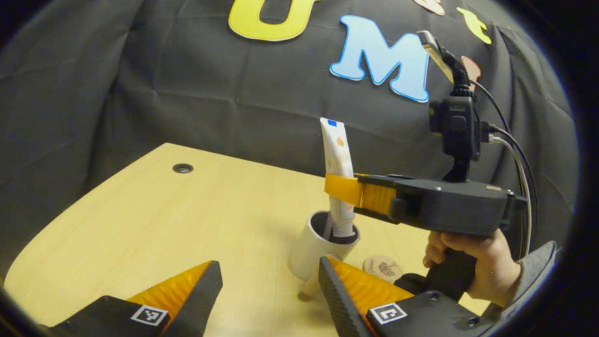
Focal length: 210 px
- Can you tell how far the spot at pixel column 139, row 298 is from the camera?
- 0.063 m
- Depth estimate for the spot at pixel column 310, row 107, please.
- 0.725 m
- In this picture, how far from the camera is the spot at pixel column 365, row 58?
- 0.658 m
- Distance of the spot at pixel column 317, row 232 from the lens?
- 0.328 m
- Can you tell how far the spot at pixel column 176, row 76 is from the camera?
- 0.647 m
